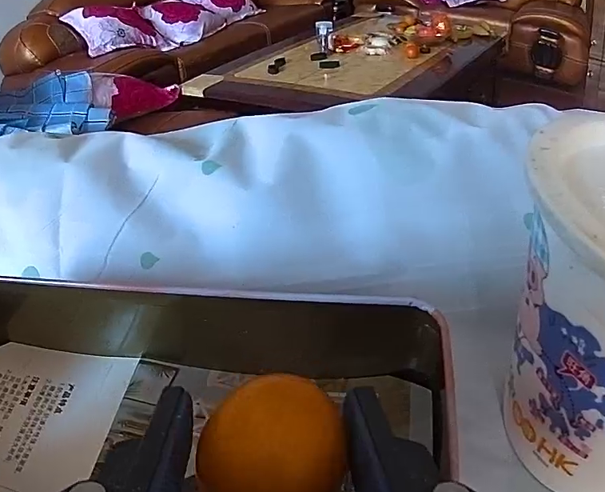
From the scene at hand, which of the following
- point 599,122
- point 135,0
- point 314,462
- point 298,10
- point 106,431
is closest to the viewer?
point 314,462

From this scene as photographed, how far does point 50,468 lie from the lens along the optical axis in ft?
0.489

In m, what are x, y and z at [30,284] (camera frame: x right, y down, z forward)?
(-0.101, 0.013, 0.164)

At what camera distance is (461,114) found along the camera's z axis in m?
0.218

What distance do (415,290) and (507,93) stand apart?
108.18 inches

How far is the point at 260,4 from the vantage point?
302.9 cm

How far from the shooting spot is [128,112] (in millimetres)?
1394

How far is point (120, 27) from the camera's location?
206.1 cm

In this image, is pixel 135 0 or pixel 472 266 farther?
pixel 135 0

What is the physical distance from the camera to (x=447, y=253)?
0.639ft

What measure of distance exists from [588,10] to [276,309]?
417.8cm

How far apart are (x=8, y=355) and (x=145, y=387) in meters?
0.076

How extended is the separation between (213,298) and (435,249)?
0.093m

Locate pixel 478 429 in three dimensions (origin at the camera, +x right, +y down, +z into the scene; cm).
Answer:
(6.4, 6.4, 15.9)

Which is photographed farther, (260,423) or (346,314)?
(346,314)

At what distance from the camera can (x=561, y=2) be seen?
2720 mm

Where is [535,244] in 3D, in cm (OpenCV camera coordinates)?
(6.2, -0.1, 12.1)

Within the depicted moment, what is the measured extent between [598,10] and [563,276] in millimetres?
4198

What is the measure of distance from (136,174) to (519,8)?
11.084ft

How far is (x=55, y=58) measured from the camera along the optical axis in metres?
2.067

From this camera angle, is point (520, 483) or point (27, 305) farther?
point (27, 305)

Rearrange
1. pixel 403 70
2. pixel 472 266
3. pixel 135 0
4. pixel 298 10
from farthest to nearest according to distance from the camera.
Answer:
pixel 298 10 → pixel 135 0 → pixel 403 70 → pixel 472 266

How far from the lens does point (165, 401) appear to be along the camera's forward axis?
0.352 ft
